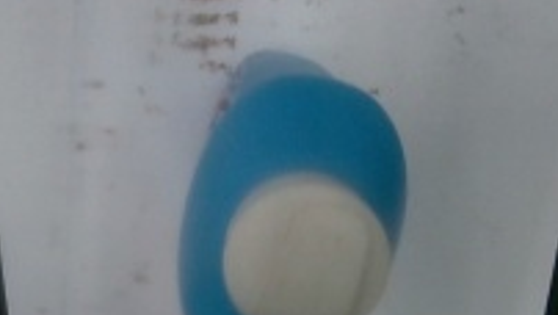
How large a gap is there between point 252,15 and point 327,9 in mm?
35

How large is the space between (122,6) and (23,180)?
0.10m

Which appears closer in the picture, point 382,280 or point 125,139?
point 382,280

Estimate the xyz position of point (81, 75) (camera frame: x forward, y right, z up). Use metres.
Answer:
(0.289, -0.097, 0.040)

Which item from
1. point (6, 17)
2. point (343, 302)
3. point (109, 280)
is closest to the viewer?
point (343, 302)

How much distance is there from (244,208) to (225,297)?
0.063 feet

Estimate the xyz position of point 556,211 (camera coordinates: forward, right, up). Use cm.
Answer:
(32.5, 14.2, -2.9)

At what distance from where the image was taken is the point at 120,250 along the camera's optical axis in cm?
30.5

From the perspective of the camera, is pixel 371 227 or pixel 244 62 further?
pixel 244 62

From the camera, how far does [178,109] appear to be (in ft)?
0.97

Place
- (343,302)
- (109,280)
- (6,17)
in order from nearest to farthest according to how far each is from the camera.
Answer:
(343,302)
(6,17)
(109,280)

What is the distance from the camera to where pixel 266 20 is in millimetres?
294

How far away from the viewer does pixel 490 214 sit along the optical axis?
322 millimetres

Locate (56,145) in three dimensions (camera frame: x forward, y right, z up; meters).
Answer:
(0.293, -0.112, 0.006)

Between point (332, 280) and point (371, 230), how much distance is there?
0.042 ft

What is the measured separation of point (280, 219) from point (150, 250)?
0.681 ft

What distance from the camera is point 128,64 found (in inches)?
11.45

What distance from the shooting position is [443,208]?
1.046ft

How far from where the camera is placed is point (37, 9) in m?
0.28

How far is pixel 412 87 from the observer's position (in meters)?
0.31

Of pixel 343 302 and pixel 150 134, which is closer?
pixel 343 302

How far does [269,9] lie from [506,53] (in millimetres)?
117

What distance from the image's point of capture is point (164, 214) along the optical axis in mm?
305
